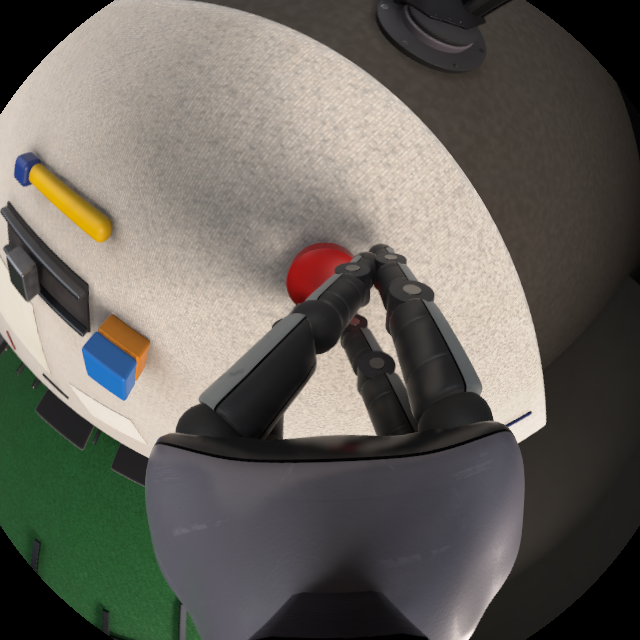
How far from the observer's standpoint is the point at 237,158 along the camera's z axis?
11.0 centimetres

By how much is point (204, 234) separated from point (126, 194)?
0.267ft

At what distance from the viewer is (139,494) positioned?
103.2cm

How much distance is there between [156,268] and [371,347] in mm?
175

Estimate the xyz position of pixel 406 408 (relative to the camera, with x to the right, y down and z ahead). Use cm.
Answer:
(3.3, 3.4, 8.0)

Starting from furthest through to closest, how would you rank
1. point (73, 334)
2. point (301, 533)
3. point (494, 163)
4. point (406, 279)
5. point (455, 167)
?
point (494, 163) > point (73, 334) > point (455, 167) > point (406, 279) > point (301, 533)

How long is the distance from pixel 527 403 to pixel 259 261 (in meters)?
0.531

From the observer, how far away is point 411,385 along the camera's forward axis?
54mm

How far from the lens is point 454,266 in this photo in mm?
152

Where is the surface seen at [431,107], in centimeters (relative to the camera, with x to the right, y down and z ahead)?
(43.1, -82.2, 53.6)

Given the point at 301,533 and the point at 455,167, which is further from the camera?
the point at 455,167

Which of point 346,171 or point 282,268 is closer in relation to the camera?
point 346,171

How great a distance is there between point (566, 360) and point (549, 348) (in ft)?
1.336

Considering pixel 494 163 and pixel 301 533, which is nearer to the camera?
pixel 301 533

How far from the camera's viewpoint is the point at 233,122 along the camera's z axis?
0.094m

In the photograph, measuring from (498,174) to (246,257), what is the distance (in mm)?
1167

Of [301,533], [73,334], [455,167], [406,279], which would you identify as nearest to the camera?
[301,533]

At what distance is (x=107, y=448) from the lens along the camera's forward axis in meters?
1.075

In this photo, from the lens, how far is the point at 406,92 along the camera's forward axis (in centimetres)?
51.1

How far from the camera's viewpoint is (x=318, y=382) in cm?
23.2

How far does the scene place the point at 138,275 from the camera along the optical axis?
0.155 meters

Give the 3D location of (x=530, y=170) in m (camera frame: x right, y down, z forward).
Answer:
(1.028, -0.730, 0.600)

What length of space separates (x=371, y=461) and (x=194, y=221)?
167 millimetres
